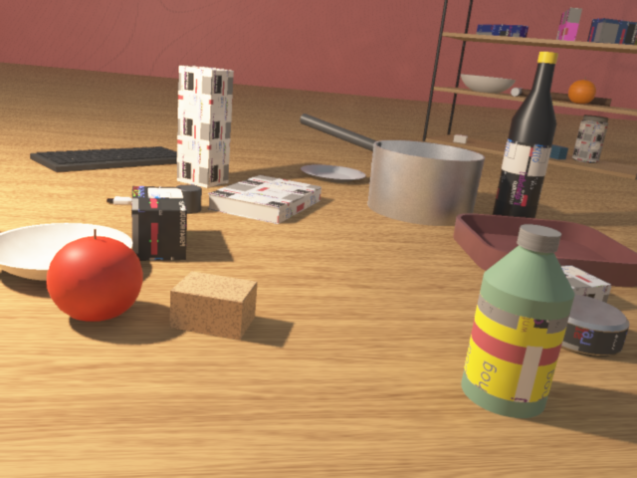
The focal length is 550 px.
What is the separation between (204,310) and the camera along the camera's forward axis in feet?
1.68

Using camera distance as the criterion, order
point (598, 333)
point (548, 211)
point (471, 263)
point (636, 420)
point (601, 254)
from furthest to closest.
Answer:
point (548, 211) > point (601, 254) > point (471, 263) > point (598, 333) > point (636, 420)

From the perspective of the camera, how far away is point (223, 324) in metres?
0.51

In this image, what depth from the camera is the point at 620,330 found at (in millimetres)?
545

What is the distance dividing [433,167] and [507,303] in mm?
529

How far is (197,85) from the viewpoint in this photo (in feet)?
3.28

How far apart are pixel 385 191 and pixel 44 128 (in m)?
1.01

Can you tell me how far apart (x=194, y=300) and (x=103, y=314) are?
0.267 feet

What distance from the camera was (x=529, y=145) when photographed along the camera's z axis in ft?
3.14

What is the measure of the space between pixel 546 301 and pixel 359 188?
78.3cm

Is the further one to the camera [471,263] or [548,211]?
[548,211]

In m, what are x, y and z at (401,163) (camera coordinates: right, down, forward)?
(0.140, -0.127, 0.937)

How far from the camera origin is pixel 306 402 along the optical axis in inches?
17.03

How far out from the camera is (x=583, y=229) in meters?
0.92

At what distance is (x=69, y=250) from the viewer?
0.49 metres

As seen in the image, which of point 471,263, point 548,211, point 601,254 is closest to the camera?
point 471,263

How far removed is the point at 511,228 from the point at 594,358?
0.41 meters

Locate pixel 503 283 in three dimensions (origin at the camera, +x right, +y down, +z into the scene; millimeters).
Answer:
(141, 34, 424)

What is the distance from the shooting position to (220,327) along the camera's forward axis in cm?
51.4

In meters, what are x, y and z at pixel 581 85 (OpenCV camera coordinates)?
(0.823, -0.481, 1.733)

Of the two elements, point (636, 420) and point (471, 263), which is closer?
point (636, 420)

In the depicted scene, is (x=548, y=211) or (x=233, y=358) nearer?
(x=233, y=358)

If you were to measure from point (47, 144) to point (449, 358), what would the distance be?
1121 mm
